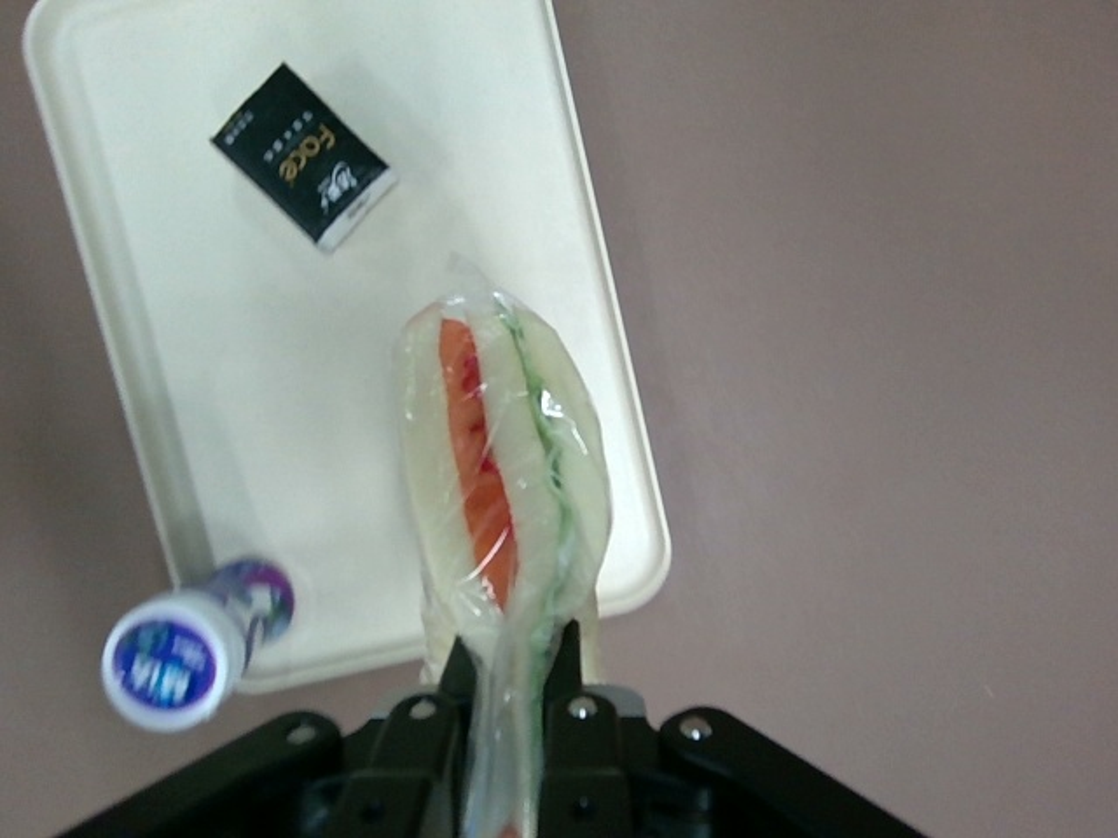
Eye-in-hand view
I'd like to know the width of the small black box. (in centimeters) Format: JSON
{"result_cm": 5.1}

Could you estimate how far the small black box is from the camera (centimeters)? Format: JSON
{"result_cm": 32.5}

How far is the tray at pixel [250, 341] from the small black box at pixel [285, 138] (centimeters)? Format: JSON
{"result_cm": 10.7}

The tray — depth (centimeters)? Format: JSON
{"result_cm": 36.1}

